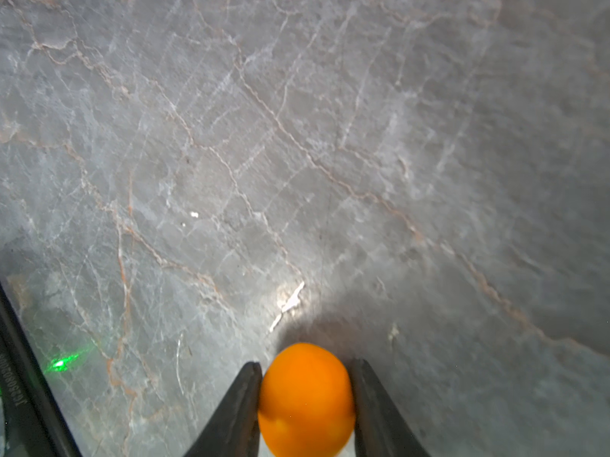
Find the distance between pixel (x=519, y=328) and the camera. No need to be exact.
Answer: about 8cm
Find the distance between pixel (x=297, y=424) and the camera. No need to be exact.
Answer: about 8cm
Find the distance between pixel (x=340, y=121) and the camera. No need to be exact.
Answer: about 10cm
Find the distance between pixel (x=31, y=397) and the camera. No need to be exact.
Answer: about 16cm
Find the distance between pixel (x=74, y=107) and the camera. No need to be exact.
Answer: about 15cm
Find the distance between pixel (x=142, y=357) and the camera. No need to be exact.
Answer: about 13cm
